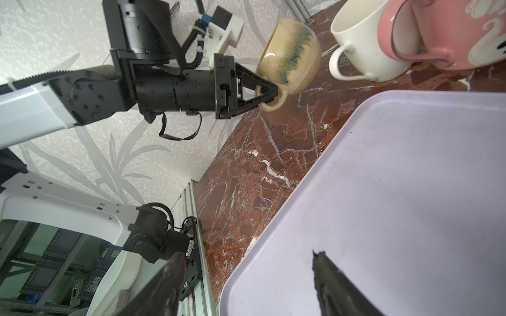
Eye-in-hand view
depth of the cream mug at <354, 28>
In centimetres, please. 20.8cm
From the camera's perspective on the wrist, up or down to point at the beige mug at <288, 65>? up
What's the tool-frame vertical offset between the gripper's line and the cream mug at <354, 28> (centimetres)? up by 12.2cm
Tell me the along-axis distance from the gripper's tips to the beige mug at <288, 65>. In centimetres, please. 23.4cm
Which way, and how far, should the hand shift sideways to be centered on the tray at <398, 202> (centimetres)? right by 15.4cm
The gripper needs to line up with the beige mug at <288, 65>; what side-to-side move does that take (centimetres)? right by 6.7cm
Which way should the end effector shift to line up with the cream mug at <354, 28>, left or right? right
